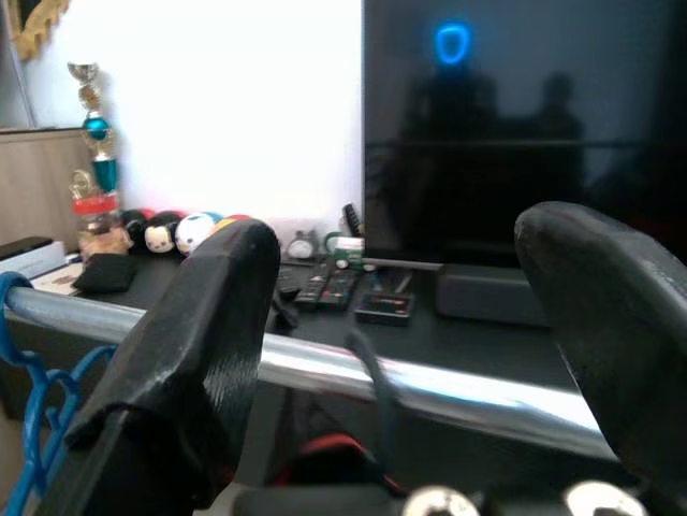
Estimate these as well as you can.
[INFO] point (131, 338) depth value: 0.061 meters
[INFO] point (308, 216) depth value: 1.006 meters
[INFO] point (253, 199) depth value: 1.039 meters
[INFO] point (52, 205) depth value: 1.070 meters
